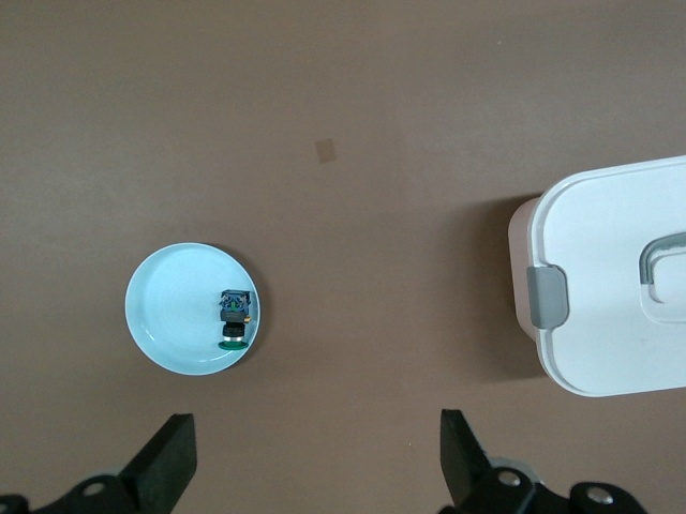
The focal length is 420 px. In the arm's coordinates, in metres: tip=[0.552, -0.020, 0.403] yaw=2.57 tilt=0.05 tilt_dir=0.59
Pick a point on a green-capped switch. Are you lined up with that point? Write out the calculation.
Green-capped switch: pixel (234, 317)
Going straight down, the gripper lands at: (344, 267)
Offset right in the image ≈ -0.147 m
Offset up in the image ≈ -0.059 m
Image right, in the arm's axes = (cos(yaw), sin(yaw)) = (cos(2.57), sin(2.57)) = (-0.841, 0.541)
Image up, in the arm's axes = (-sin(yaw), cos(yaw)) = (-0.541, -0.841)
Move = offset right × image right + offset up × image up = -0.147 × (-0.841, 0.541) + (-0.059) × (-0.541, -0.841) = (0.156, -0.030) m
Goal = tip + move = (0.552, -0.020) + (0.156, -0.030) = (0.708, -0.050) m
Distance to move = √(0.156² + (-0.030)²) = 0.159 m
Lined up (within 0.02 m)? 0.159 ≥ 0.02, so no
